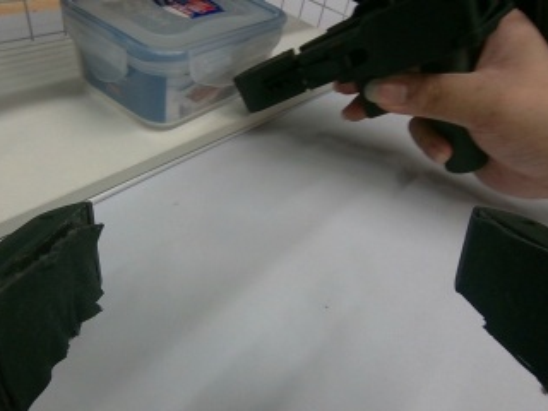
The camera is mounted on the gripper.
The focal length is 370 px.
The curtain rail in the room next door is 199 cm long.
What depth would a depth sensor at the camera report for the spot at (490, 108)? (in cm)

19.5

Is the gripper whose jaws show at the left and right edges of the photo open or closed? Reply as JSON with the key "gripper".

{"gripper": "open"}

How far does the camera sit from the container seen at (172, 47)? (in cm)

19.2

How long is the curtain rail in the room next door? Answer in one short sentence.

The curtain rail is 199 cm long.

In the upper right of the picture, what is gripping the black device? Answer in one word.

Hand

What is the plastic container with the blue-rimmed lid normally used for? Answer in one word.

Storage

